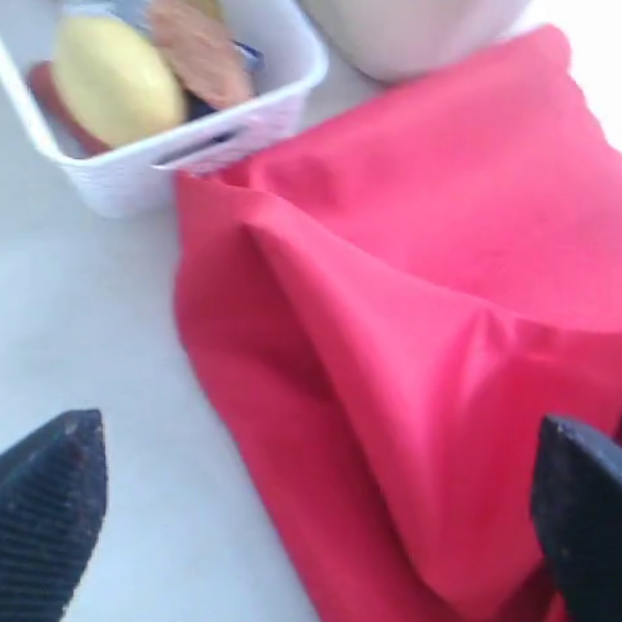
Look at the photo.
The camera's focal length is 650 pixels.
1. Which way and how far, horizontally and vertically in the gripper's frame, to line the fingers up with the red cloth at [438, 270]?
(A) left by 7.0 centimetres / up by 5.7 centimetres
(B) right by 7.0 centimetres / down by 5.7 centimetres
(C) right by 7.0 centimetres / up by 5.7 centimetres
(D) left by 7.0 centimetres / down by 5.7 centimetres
(B) right by 7.0 centimetres / down by 5.7 centimetres
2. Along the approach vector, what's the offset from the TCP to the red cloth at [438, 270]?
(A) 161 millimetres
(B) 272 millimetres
(B) 272 millimetres
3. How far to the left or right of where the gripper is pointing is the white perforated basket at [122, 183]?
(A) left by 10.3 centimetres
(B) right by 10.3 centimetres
(A) left by 10.3 centimetres
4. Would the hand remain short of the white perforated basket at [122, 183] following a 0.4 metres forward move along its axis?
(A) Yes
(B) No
(B) No
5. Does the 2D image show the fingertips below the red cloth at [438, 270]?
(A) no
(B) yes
(B) yes
